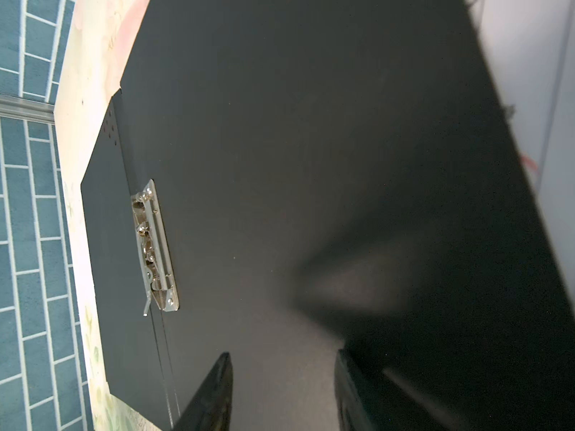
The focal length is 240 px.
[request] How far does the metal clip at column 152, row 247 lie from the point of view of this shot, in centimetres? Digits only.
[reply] 19.4
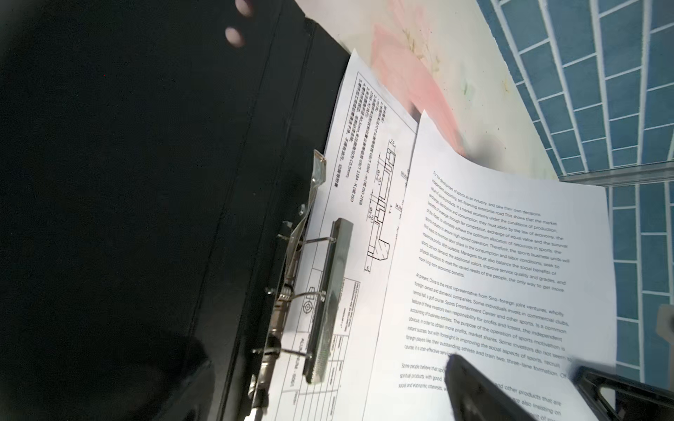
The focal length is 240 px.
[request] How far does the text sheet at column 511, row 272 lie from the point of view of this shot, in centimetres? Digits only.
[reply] 20.9
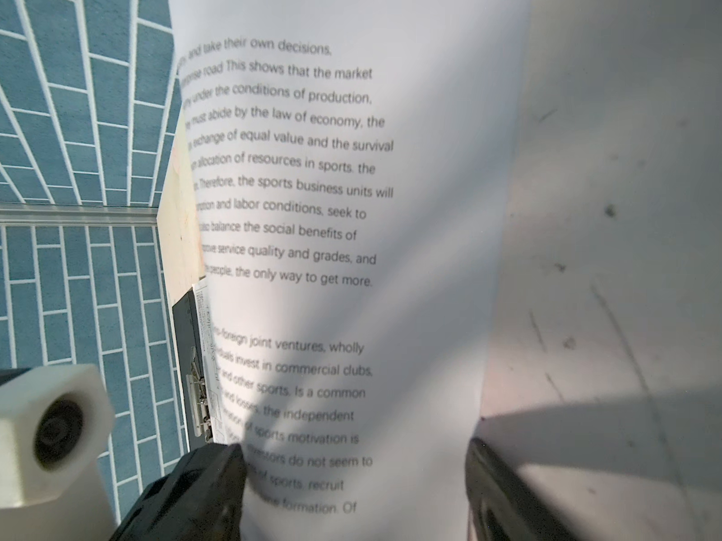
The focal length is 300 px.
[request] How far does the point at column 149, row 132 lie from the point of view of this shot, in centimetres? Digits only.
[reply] 46.0
